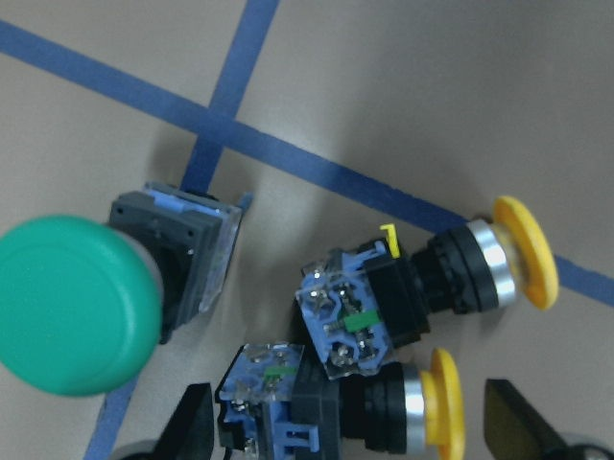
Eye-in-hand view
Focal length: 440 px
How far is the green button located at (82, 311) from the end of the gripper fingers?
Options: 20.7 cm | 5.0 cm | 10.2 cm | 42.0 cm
10.2 cm
